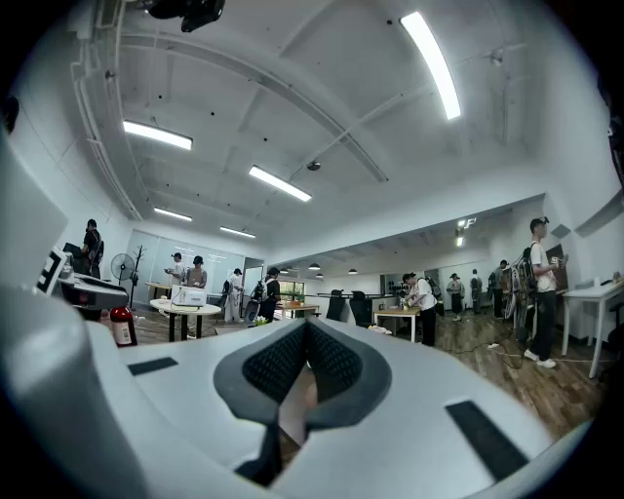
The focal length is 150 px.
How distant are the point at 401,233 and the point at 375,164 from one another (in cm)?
142.1

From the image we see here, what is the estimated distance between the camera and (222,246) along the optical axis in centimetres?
526.6

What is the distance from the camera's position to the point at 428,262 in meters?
4.681

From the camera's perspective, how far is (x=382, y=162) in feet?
8.172

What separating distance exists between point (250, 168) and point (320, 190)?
181.8cm

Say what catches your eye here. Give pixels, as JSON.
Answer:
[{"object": "bottle", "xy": [122, 327]}]

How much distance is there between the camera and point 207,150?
241.3 cm

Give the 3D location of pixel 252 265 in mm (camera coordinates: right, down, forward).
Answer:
(-2470, 768, 6049)

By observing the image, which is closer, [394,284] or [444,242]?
[444,242]

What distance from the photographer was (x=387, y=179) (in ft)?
9.179

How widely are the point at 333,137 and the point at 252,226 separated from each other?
16.278 feet

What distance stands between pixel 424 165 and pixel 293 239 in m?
4.247

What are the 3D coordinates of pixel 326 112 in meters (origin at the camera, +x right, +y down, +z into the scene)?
(0.238, -1.970, 1.695)

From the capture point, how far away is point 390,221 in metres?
2.667

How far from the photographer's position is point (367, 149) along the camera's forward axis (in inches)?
90.71

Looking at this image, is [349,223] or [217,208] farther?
[217,208]

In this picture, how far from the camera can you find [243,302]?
4513 mm

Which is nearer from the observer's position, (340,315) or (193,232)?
(340,315)
